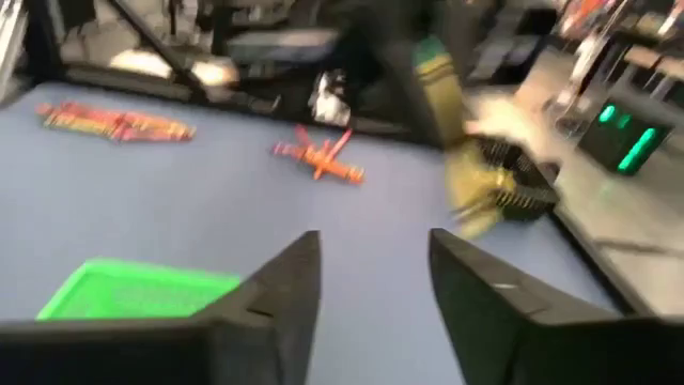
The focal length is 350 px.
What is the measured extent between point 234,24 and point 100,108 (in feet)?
1.311

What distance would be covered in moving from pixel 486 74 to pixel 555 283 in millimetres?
261

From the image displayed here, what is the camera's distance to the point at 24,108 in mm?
434

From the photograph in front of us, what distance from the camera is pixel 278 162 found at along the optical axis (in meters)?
0.450

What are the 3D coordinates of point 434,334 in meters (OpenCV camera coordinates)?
(0.077, 0.118, 0.283)

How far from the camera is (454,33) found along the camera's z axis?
0.522ft

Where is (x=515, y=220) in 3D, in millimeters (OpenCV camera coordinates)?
(218, 38, 431)

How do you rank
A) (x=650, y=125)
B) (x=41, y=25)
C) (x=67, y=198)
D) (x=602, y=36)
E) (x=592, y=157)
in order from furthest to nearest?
1. (x=602, y=36)
2. (x=592, y=157)
3. (x=650, y=125)
4. (x=41, y=25)
5. (x=67, y=198)

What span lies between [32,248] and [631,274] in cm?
229.9

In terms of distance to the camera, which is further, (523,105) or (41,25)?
(523,105)

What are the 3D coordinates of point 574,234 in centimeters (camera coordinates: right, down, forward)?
(28.1, 5.3, 41.3)

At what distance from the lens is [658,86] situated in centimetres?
287.7

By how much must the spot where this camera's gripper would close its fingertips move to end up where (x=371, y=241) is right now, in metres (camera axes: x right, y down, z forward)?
(0.022, 0.034, 0.253)

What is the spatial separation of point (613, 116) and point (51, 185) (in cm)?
355.3

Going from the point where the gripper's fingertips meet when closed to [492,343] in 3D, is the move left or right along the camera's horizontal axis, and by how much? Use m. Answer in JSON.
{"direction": "right", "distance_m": 0.020}

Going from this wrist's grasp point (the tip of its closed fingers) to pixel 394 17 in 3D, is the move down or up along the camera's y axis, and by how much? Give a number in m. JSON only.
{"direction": "up", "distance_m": 0.095}

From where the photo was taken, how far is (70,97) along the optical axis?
1.551 ft

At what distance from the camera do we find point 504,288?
2.65 inches

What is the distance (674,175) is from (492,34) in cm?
357.9

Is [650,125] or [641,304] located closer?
[641,304]

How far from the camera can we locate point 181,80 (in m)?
0.495

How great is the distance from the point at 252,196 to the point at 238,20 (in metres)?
0.236

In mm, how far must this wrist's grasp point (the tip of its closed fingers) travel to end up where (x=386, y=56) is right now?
89

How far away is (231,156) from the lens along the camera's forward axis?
1.447 ft

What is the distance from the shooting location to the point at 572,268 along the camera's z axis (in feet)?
1.259

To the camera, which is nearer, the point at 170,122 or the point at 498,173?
the point at 170,122

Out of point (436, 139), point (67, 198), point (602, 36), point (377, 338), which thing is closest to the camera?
point (436, 139)
